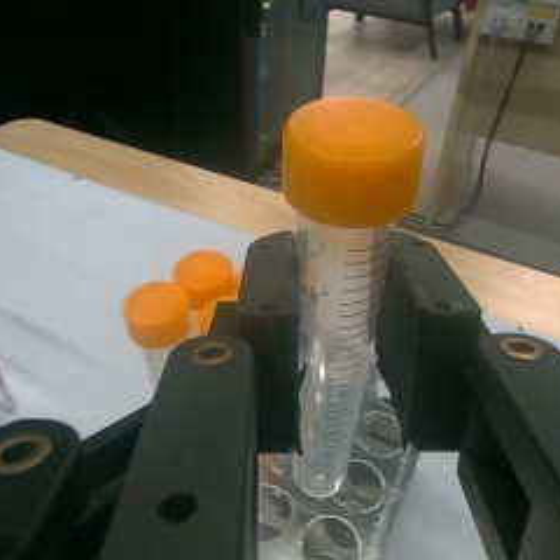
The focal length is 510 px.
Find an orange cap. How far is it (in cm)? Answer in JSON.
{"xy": [353, 138], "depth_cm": 6.6}
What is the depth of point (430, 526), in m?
0.24
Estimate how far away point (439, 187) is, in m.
1.62
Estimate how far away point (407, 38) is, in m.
3.45
